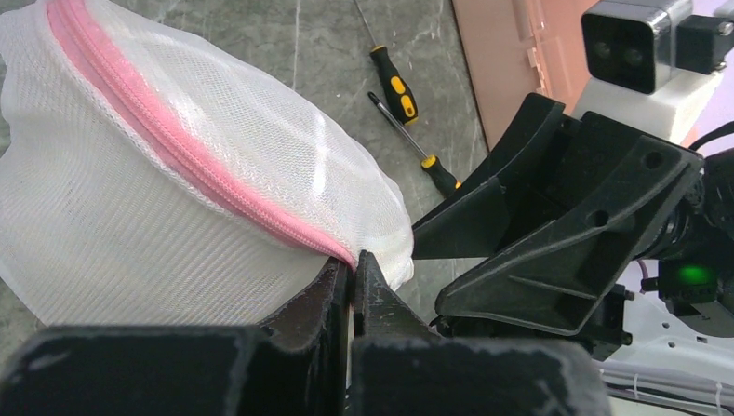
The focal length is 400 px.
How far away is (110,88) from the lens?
100mm

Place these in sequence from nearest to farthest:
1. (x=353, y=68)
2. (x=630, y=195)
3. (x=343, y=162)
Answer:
(x=343, y=162)
(x=630, y=195)
(x=353, y=68)

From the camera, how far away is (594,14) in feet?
0.636

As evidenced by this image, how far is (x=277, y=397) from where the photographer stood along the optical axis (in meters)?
0.044

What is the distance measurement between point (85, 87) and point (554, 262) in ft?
0.606

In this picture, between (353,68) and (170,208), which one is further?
(353,68)

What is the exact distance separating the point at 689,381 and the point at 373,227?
2.312ft

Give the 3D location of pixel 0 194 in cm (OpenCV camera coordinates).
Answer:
(-11.1, -0.4, 12.2)

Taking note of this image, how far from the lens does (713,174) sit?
21.7 centimetres

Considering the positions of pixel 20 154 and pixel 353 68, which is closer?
pixel 20 154

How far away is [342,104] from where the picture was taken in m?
0.382

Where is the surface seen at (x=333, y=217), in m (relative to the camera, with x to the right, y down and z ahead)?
(-0.011, 0.003, 0.128)

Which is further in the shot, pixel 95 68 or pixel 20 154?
pixel 20 154

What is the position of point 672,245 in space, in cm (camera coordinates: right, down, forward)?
(17.8, 2.2, 22.8)

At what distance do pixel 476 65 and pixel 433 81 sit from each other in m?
0.085

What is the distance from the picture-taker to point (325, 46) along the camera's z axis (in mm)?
376

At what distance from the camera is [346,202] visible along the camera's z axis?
0.137 m

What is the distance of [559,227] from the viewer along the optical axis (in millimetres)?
178

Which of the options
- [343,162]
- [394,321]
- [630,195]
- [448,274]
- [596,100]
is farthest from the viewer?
[448,274]

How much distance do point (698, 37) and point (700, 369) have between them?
1.142 feet

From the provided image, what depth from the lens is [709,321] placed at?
0.851 ft

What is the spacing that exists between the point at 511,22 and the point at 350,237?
45.5cm
